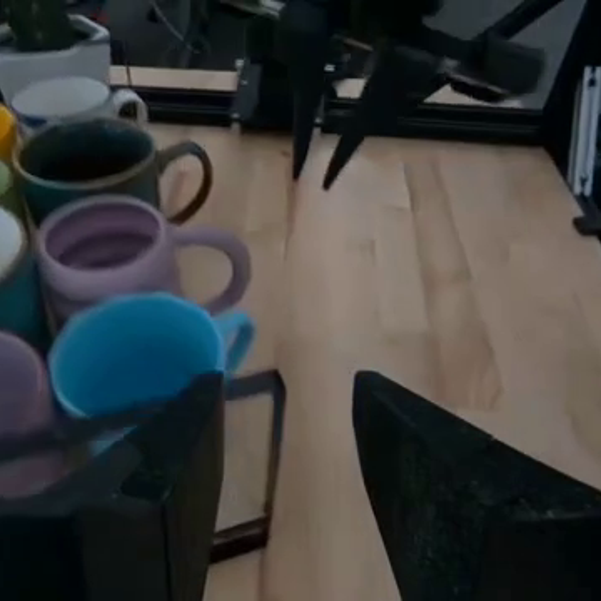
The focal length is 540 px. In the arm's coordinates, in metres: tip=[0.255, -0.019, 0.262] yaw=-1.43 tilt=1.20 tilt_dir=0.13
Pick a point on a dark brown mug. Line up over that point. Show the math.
Dark brown mug: at (85, 159)
Going straight down, the gripper lands: below the image
Gap right in the image ~ -0.132 m
Gap up in the image ~ 0.317 m
Image right, in the arm's axes = (cos(yaw), sin(yaw)) = (cos(-1.43), sin(-1.43)) = (0.140, -0.990)
Image up, in the arm's axes = (-sin(yaw), cos(yaw)) = (0.990, 0.140)
Move = gap right * image right + gap up * image up = -0.132 * (0.140, -0.990) + 0.317 * (0.990, 0.140) = (0.295, 0.175) m
New position = tip + move = (0.255, -0.019) + (0.295, 0.175) = (0.550, 0.156) m
Length of the move = sqrt(0.295**2 + 0.175**2) = 0.343 m
Lined up already (within 0.02 m)? 0.343 >= 0.02, so no
